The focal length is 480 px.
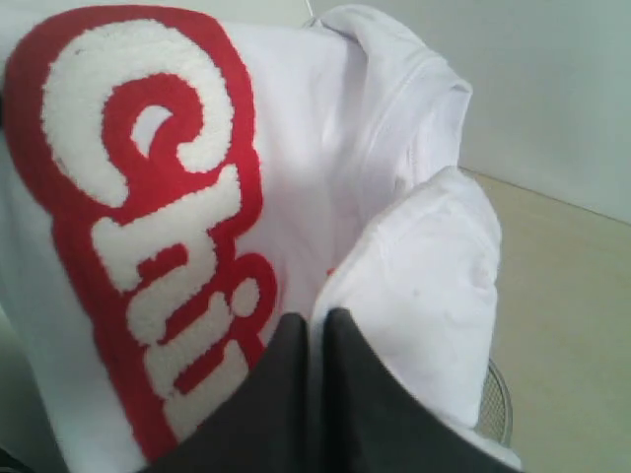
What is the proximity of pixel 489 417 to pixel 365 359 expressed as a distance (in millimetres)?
490

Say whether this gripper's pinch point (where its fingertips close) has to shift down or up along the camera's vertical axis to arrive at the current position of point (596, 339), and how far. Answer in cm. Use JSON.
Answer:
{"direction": "down", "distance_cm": 10.3}

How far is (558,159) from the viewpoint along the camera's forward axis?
2.190ft

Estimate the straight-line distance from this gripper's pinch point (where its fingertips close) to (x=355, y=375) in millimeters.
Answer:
36

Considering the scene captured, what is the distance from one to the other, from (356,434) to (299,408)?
0.037 feet

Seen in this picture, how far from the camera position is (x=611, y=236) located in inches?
25.39

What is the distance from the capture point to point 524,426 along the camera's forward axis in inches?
19.50

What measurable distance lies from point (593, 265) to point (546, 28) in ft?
0.972

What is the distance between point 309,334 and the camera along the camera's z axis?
0.343 ft

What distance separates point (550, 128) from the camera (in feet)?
2.116

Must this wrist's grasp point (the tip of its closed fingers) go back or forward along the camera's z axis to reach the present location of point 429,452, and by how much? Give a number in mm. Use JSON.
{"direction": "back", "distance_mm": 57}

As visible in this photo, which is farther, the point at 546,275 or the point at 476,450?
the point at 546,275

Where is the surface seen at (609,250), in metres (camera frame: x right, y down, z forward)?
(0.378, 0.045, 0.628)

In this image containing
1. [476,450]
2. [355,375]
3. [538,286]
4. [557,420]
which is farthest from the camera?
[538,286]

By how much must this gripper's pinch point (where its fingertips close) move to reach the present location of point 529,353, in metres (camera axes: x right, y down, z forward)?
(0.242, 0.122, 0.434)

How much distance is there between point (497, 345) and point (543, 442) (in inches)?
4.72

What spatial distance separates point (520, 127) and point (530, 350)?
1.010ft

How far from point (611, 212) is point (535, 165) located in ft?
0.380

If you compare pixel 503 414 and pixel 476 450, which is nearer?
pixel 476 450

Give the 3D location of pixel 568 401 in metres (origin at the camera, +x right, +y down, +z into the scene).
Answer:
(0.259, 0.190, 0.500)

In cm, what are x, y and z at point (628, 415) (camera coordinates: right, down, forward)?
(30.3, 19.3, 47.1)

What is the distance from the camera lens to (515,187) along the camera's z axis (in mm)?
782

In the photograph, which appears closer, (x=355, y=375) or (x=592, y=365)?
(x=355, y=375)

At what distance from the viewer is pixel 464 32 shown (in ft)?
2.153

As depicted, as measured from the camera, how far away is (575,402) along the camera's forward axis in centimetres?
49.7

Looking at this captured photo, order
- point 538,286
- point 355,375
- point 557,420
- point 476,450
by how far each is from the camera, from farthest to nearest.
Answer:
point 538,286 → point 557,420 → point 355,375 → point 476,450

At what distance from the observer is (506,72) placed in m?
0.645
